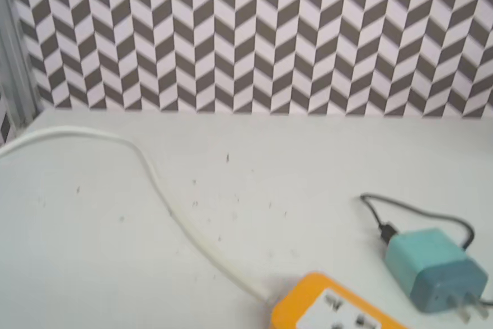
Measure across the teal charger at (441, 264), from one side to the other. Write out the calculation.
Real span ≈ 4.7 cm
Edge pixels: (409, 297), (459, 247)
Span in the image = sqrt((459 - 409)^2 + (297 - 247)^2) = 71 px
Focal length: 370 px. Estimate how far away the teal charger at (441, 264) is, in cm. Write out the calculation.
Depth = focal length * real span / span in the image = 370 * 4.7 / 71 = 24.5 cm
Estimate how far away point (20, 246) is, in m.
0.295
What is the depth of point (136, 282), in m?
0.260
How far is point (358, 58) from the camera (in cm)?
47.9
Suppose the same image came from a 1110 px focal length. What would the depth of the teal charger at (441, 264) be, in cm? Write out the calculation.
Depth = focal length * real span / span in the image = 1110 * 4.7 / 71 = 73.5 cm
